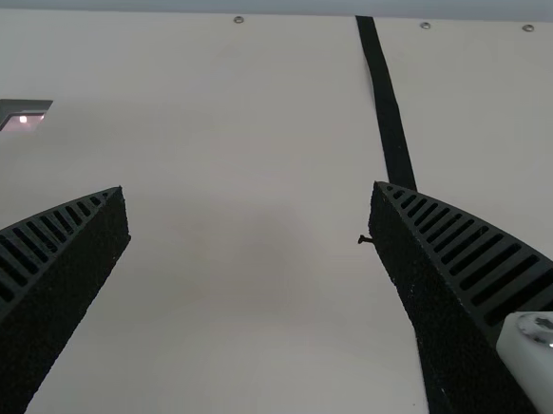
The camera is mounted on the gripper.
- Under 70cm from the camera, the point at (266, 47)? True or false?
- True
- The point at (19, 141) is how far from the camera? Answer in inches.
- 14.7in
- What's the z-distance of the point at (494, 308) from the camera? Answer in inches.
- 2.7in
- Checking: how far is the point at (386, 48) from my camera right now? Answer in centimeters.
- 46.9cm
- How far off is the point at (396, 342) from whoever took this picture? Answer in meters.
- 0.263m
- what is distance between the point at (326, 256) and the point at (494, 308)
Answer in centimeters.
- 23.3cm
